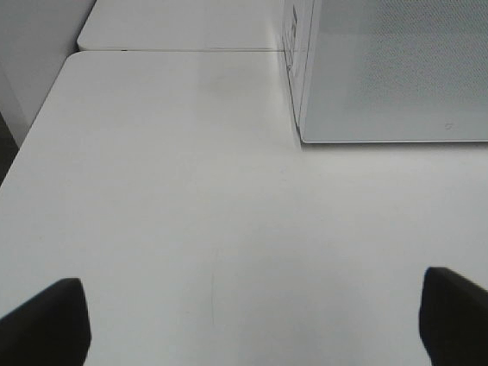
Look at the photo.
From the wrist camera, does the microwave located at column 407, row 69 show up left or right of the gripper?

Right.

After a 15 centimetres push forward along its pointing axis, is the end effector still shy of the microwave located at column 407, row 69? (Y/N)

Y.

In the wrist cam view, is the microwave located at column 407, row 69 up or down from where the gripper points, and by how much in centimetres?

Up 2.9 centimetres.

